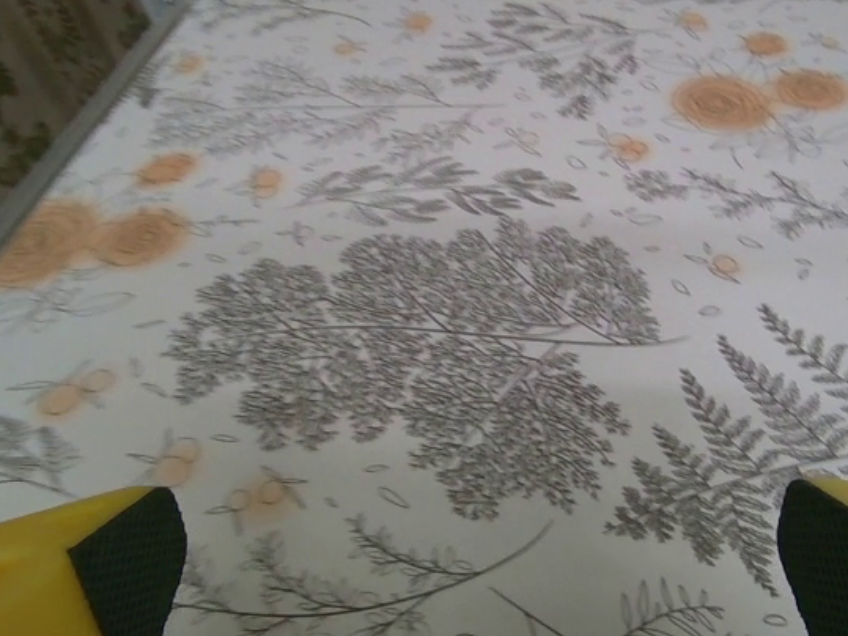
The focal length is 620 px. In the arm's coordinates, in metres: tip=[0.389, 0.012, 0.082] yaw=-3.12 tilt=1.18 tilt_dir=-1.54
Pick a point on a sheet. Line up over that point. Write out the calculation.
Sheet: pixel (480, 273)
Going straight down, the gripper lands at: (489, 619)
Error right in the image: about 0.000 m
Error up in the image: about 0.106 m
Image right, in the arm's axes = (cos(yaw), sin(yaw)) = (cos(-3.12), sin(-3.12)) = (-1.000, -0.022)
Image up, in the arm's axes = (-sin(yaw), cos(yaw)) = (0.022, -1.000)
Move = error right * image right + error up * image up = 0.000 * (-1.000, -0.022) + 0.106 * (0.022, -1.000) = (0.002, -0.106) m
Target = tip + move = (0.389, 0.012) + (0.002, -0.106) = (0.391, -0.094) m
Distance to move = sqrt(0.002^2 + (-0.106)^2) = 0.106 m
Lined up before moving (within 0.02 m)? 0.106 >= 0.02, so no
